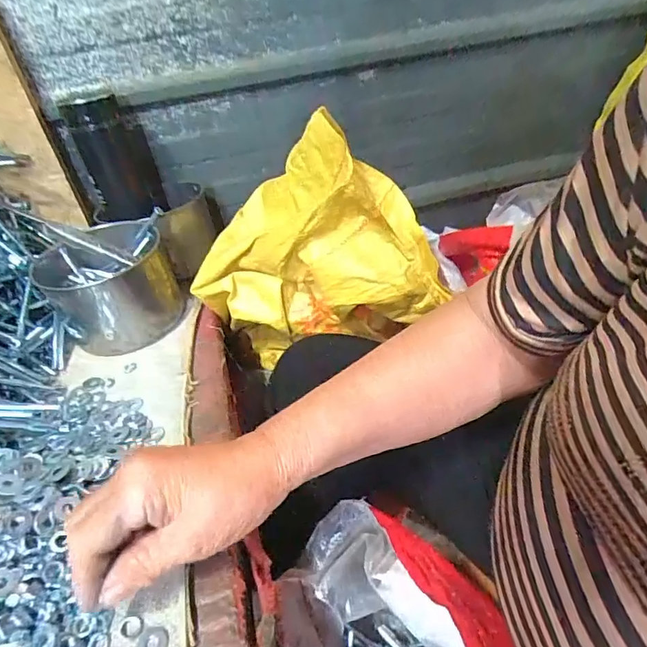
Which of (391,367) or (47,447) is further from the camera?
(47,447)

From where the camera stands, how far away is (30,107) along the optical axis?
516mm

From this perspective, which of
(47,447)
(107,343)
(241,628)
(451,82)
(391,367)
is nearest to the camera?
(241,628)

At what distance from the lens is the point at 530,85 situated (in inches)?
26.34

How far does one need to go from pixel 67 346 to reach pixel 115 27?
1.160ft

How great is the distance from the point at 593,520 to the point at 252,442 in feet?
0.626

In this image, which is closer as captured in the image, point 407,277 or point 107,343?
point 407,277

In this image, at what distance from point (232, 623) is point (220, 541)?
65 millimetres

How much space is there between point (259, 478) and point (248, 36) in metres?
0.518

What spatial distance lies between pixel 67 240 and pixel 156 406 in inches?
8.00

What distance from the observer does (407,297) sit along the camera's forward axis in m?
0.462

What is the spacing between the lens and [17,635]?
27.0 centimetres

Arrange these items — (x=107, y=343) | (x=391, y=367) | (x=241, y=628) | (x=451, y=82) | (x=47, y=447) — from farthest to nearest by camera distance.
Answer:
(x=451, y=82), (x=107, y=343), (x=47, y=447), (x=391, y=367), (x=241, y=628)

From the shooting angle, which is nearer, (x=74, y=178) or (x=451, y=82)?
(x=74, y=178)

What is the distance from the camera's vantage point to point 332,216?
1.408 ft

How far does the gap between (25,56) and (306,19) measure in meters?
0.322

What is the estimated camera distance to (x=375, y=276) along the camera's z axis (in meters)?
0.453

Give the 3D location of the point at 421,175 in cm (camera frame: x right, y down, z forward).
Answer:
(15.4, -23.1, 73.5)

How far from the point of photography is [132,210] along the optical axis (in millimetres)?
582

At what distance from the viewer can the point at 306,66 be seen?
23.41 inches

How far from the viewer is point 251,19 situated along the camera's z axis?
548 mm

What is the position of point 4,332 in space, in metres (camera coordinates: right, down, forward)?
(-0.333, 0.009, 0.486)

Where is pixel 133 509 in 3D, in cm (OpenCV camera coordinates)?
(-10.1, 9.9, 24.6)
